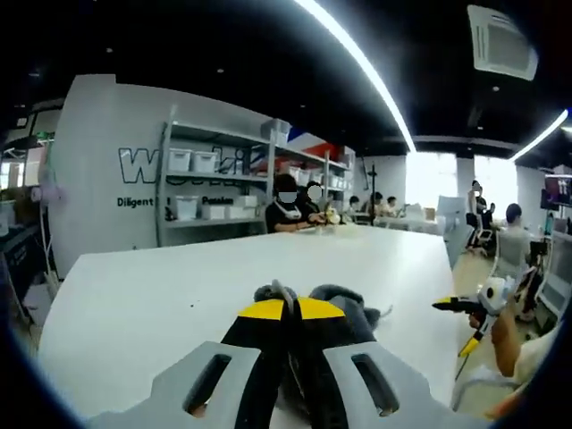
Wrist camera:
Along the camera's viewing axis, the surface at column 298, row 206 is 196.1 centimetres out.
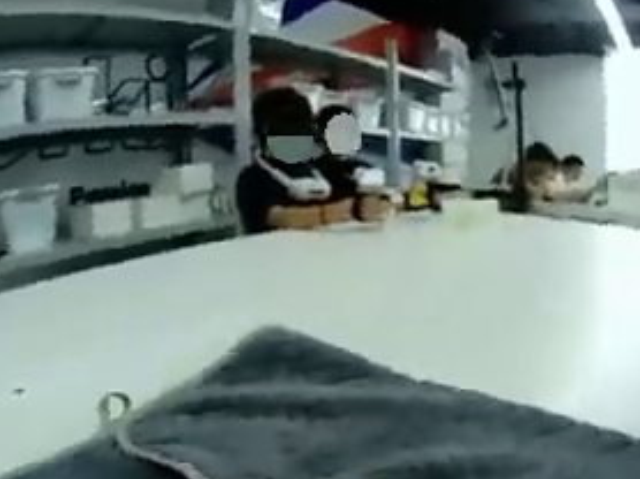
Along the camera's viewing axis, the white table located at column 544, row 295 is 61.9 centimetres out.
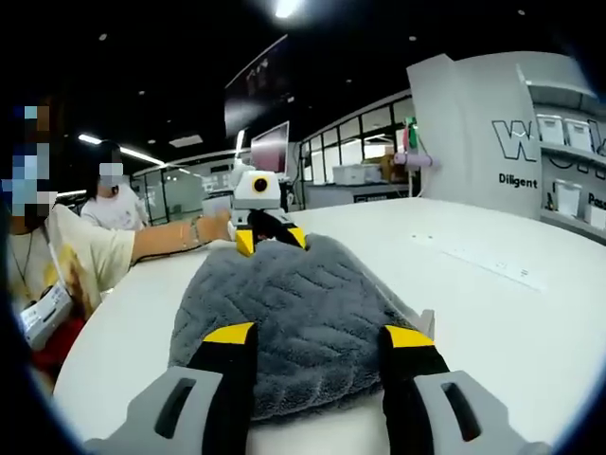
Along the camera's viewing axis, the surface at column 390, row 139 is 360.7 centimetres out.
